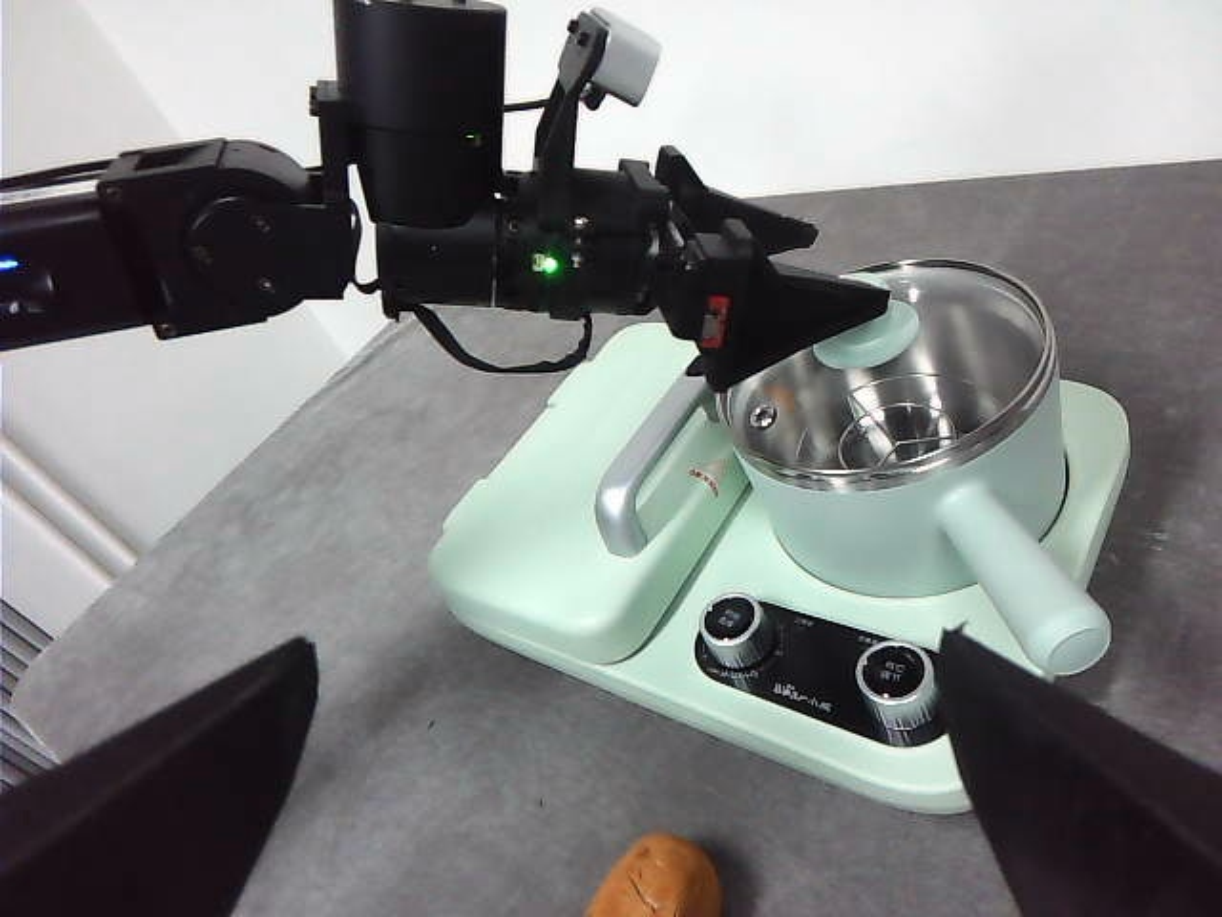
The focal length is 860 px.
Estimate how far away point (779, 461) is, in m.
0.40
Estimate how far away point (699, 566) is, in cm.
48.9
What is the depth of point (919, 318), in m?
0.42
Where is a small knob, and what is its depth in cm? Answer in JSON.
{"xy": [736, 629], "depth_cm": 42.7}
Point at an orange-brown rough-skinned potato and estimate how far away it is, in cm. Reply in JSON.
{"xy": [663, 877], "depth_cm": 38.0}
